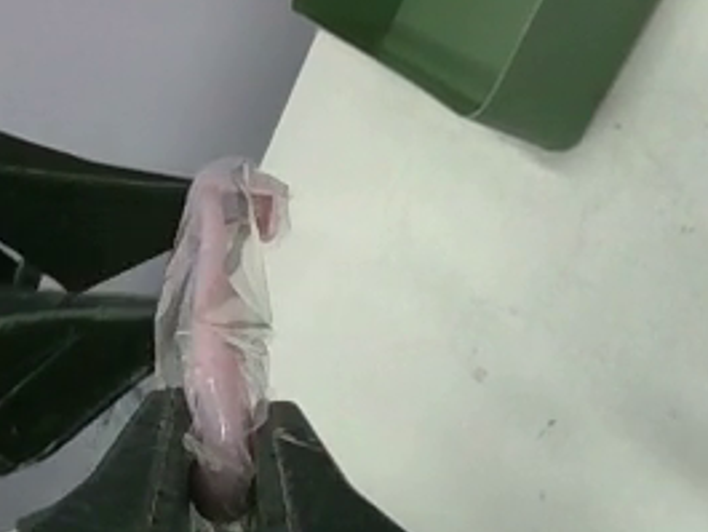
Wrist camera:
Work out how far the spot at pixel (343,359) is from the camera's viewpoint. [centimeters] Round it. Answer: 60 cm
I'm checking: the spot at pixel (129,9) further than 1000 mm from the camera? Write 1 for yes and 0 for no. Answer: 0
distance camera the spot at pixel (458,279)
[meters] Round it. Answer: 0.54 m
